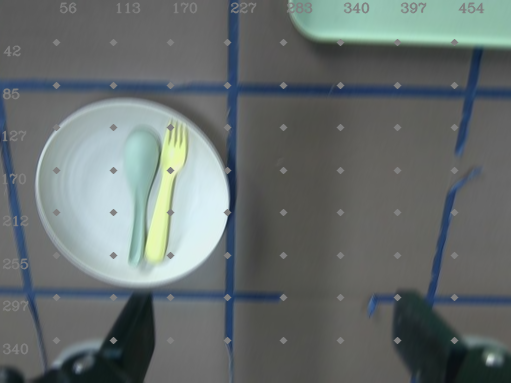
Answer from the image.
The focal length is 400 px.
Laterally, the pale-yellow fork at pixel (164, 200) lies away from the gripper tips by 4 in to the left.
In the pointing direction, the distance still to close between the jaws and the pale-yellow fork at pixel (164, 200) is 10 in.
